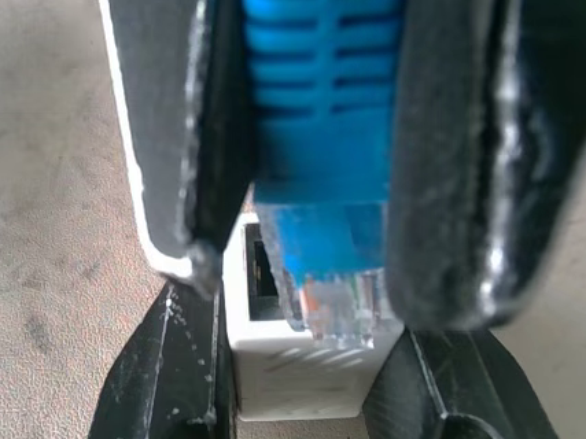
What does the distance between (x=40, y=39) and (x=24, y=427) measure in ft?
0.33

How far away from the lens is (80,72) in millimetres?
131

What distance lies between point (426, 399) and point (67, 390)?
2.40 inches

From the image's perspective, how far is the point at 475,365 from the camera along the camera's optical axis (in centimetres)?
6.6

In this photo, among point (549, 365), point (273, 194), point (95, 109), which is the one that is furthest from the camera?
point (95, 109)

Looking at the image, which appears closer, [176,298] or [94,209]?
[176,298]

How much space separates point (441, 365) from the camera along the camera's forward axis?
64mm

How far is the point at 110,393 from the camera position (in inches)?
2.42

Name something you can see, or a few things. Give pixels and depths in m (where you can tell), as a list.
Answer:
- blue cable [324,84]
- white coupler [299,368]: 0.072 m

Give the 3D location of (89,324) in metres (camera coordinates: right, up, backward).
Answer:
(-0.037, -0.019, -0.096)

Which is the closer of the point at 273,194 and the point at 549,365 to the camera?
the point at 273,194

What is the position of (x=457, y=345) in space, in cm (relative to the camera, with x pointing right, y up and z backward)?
(2.0, -1.5, -6.7)

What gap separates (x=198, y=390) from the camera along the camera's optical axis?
6.0 cm

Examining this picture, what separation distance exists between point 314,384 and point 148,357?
24mm

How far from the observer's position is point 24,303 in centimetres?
9.8

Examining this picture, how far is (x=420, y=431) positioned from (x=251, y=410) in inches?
1.18

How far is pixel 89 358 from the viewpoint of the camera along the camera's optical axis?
92 mm

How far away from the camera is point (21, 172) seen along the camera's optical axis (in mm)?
113
